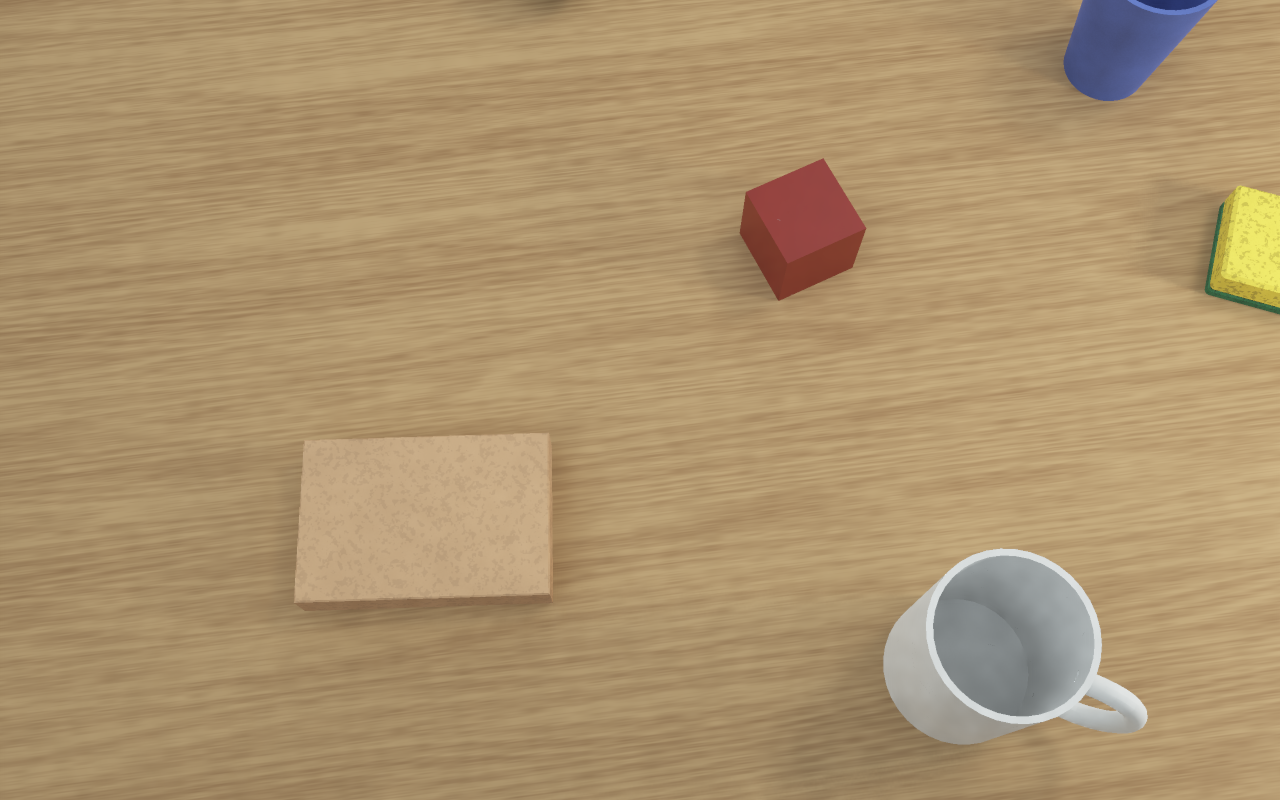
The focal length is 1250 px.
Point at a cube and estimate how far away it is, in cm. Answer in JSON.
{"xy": [801, 229], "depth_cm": 65.5}
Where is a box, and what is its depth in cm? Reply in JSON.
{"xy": [425, 522], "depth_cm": 62.5}
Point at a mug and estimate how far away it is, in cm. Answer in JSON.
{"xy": [1002, 653], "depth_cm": 62.1}
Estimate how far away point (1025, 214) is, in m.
0.71
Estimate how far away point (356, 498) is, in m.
0.63
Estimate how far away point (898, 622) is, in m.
0.62
